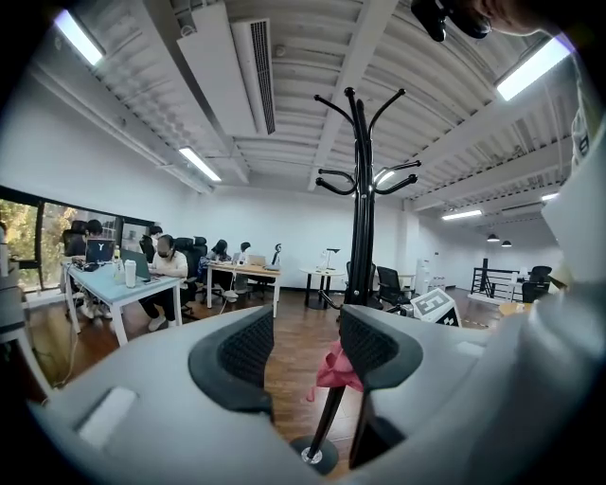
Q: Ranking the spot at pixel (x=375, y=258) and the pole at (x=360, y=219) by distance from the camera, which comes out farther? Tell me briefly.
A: The spot at pixel (x=375, y=258).
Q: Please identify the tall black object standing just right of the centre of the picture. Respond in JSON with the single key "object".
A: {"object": "coat rack"}
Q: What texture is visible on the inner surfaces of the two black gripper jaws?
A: A ridged, grid-like texture
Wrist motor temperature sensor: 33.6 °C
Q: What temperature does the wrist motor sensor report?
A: 33.6 °C
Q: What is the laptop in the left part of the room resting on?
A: The laptop is on a table.
